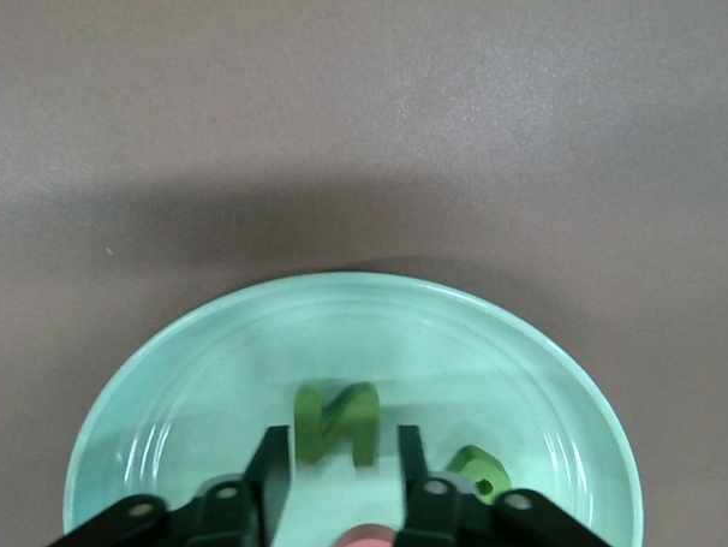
Report the depth value at point (75,515). Use mm. No need to be exact. Leave out the unit.
=> 161
Report the depth value at point (117,513). Use mm. No need to be exact. Leave out the unit.
=> 106
Guess how far point (442,436) is from the lens. Use mm. No need to be exact. Leave out the unit.
=> 173
Can you tell how far point (144,198) is from the camera? Use mm. No need to be exact. Leave out the unit.
=> 160
Checking: how far is point (660,261) from my camera right now? Use mm. No need to be exact. Leave out the unit.
=> 159
